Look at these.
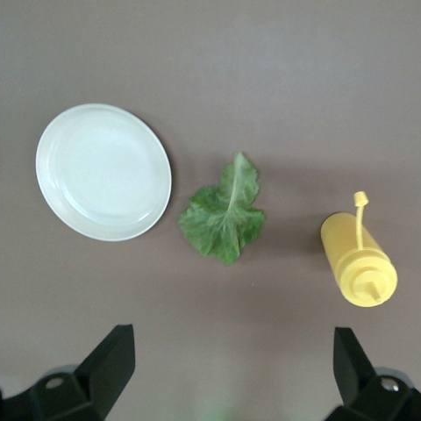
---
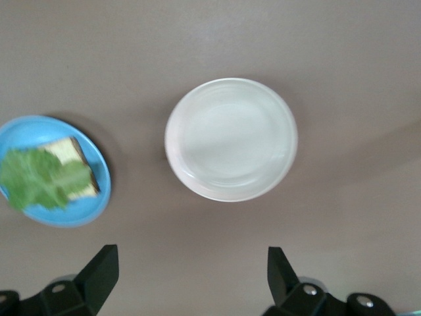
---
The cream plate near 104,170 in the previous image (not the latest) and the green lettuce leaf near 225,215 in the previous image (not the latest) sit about 19.5 cm from each other.
